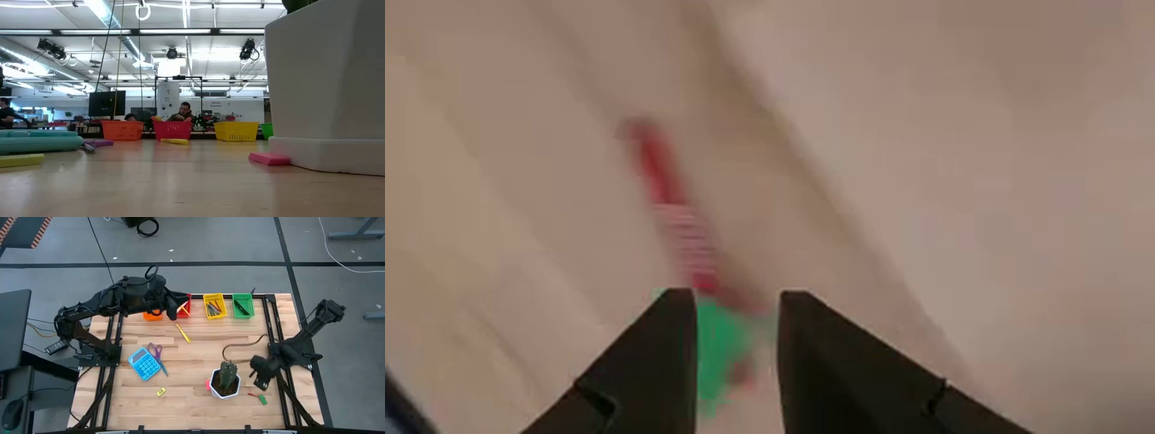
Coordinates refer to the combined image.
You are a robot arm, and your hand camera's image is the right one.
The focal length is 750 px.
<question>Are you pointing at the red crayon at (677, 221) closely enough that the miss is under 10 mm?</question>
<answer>Nope.</answer>
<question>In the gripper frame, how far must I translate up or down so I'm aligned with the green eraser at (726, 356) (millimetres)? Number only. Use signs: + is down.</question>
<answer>72</answer>
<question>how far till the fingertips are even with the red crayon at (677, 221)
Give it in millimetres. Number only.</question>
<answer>104</answer>
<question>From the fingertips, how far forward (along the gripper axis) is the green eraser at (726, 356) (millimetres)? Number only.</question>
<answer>100</answer>
